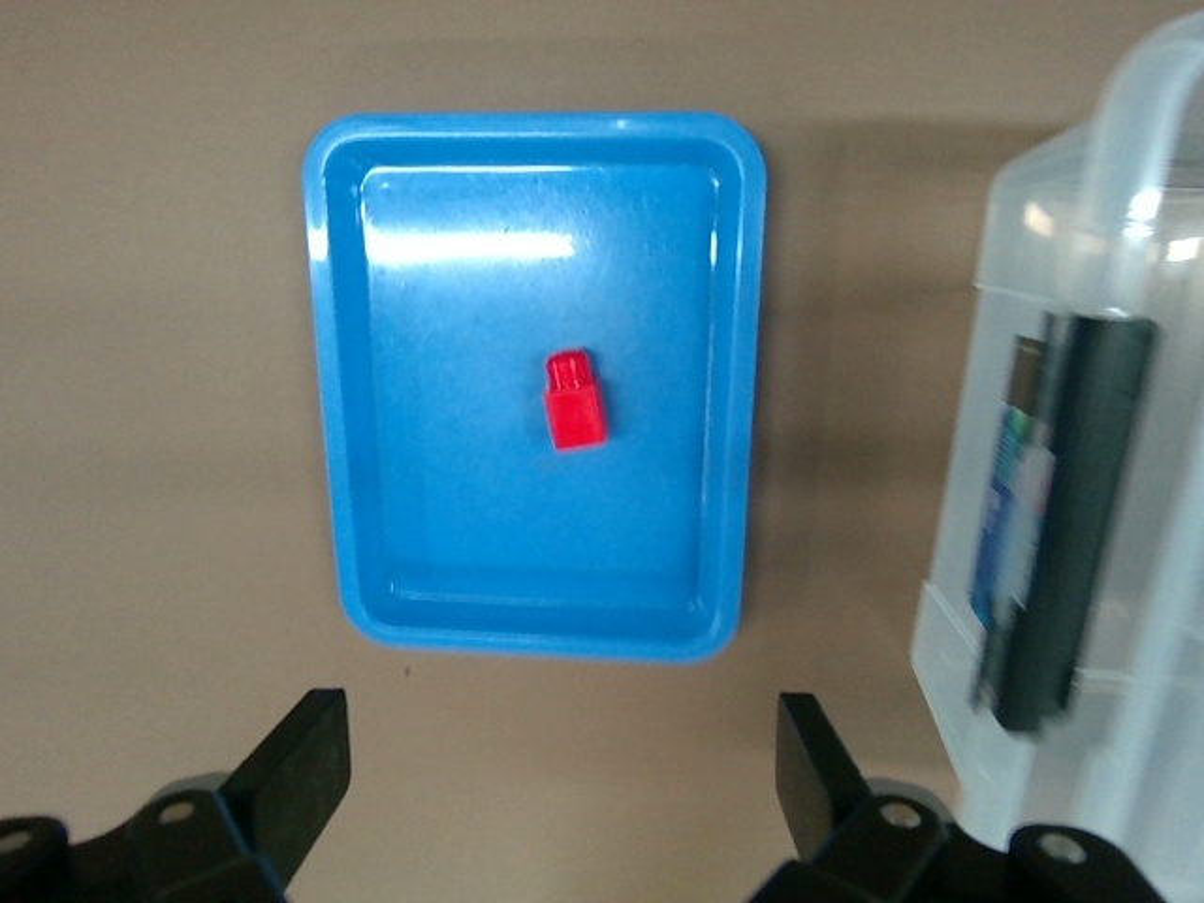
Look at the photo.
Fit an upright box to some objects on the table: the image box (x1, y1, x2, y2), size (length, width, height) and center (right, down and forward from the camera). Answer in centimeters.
blue plastic tray: [305, 113, 766, 662], [32.8, 26.1, 3.0], [-4.1, -2.9, 45.4] cm

